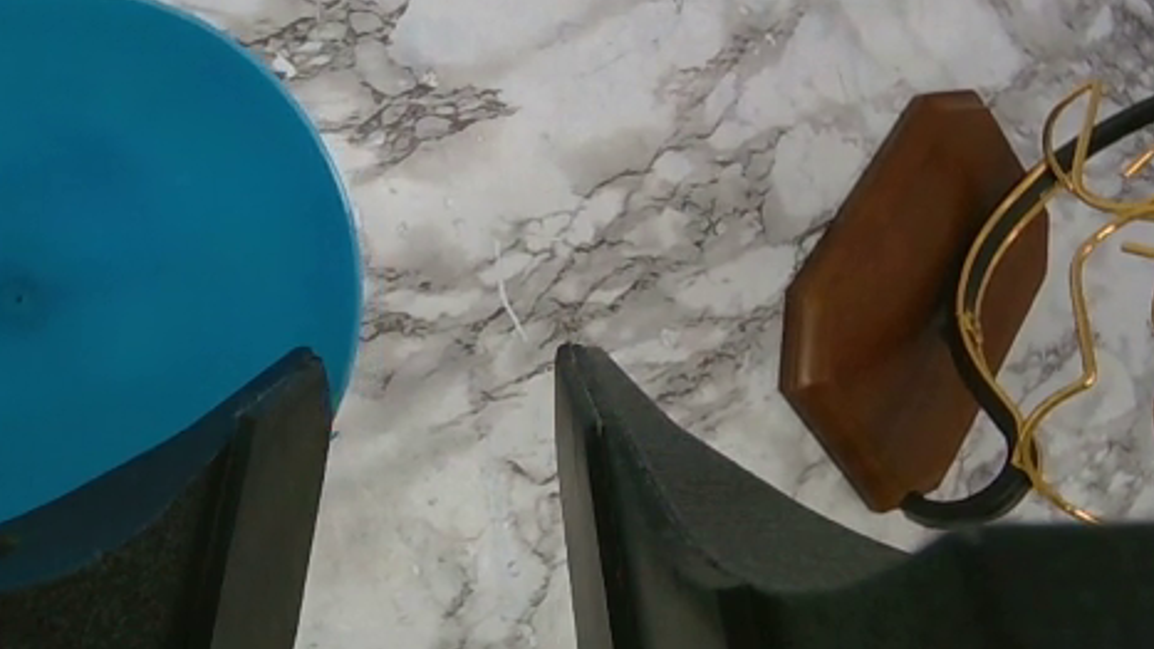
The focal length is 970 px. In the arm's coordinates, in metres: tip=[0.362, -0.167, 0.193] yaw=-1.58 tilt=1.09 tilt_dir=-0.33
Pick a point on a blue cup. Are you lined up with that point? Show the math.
Blue cup: at (50, 214)
Spot straight below the gripper: (164, 369)
Error right in the picture ≈ -0.047 m
Error up in the picture ≈ 0.032 m
Picture right, in the arm's axes = (cos(yaw), sin(yaw)) = (cos(-1.58), sin(-1.58)) = (-0.009, -1.000)
Picture up, in the arm's axes = (-sin(yaw), cos(yaw)) = (1.000, -0.009)
Move = error right * picture right + error up * picture up = -0.047 * (-0.009, -1.000) + 0.032 * (1.000, -0.009) = (0.032, 0.047) m
Goal = tip + move = (0.362, -0.167) + (0.032, 0.047) = (0.394, -0.120) m
Length of the move = sqrt(0.032^2 + 0.047^2) = 0.057 m
Lined up (within 0.02 m)? 0.057 >= 0.02, so no
